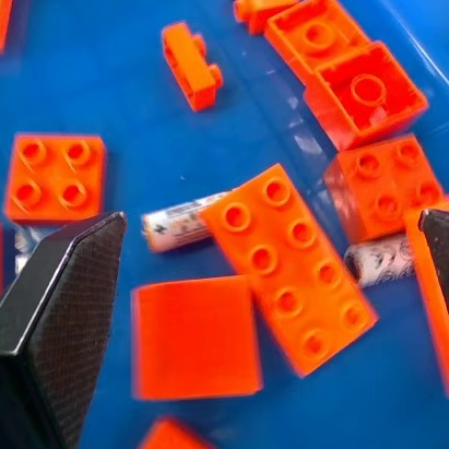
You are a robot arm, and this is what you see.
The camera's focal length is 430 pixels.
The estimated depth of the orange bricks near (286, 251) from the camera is 5 inches.
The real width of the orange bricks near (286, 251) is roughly 1 inch.
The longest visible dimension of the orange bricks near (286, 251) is 2 inches.
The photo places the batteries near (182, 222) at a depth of 5 inches.
